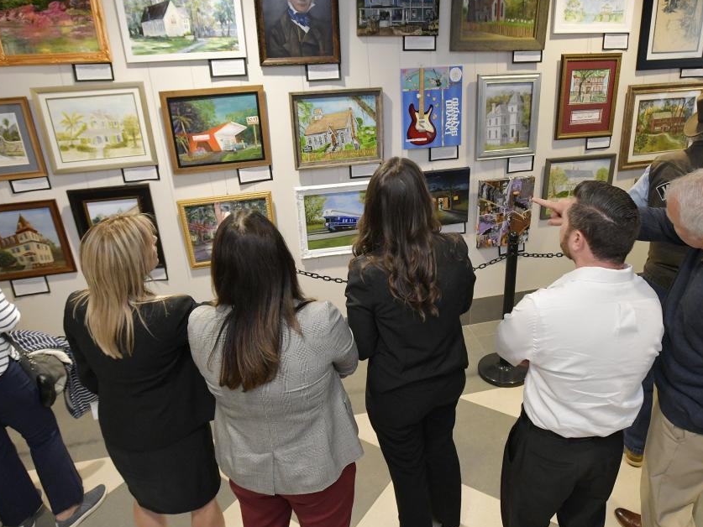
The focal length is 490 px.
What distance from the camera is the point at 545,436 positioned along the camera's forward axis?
5.44 ft

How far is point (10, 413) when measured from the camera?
2.51m

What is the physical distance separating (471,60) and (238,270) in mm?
2756

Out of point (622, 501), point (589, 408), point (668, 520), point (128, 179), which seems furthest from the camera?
point (128, 179)

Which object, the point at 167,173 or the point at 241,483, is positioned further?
the point at 167,173

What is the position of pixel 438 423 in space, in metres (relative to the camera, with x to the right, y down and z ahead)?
(0.37, 0.68, 2.07)

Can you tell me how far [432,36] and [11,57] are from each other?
2.60 metres

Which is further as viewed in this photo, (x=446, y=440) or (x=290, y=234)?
(x=290, y=234)

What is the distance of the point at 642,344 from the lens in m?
1.49

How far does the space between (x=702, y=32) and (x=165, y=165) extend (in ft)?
13.6

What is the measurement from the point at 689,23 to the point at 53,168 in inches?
184

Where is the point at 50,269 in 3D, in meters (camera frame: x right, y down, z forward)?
(-2.09, 0.04, 3.62)

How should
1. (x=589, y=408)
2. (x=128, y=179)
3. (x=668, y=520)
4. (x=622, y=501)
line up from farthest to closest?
(x=128, y=179) > (x=622, y=501) > (x=668, y=520) > (x=589, y=408)

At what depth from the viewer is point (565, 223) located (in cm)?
155

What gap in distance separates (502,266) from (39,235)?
11.6 ft

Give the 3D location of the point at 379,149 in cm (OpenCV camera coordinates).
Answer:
(21, -84, 359)

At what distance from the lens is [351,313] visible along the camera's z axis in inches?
71.0

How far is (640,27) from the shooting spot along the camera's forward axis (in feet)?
11.6

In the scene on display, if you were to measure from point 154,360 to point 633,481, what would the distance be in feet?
8.67

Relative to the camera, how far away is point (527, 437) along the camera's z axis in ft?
5.63

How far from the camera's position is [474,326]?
437 cm

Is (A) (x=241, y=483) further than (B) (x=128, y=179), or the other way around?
(B) (x=128, y=179)

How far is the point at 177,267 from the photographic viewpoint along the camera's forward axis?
12.4 feet
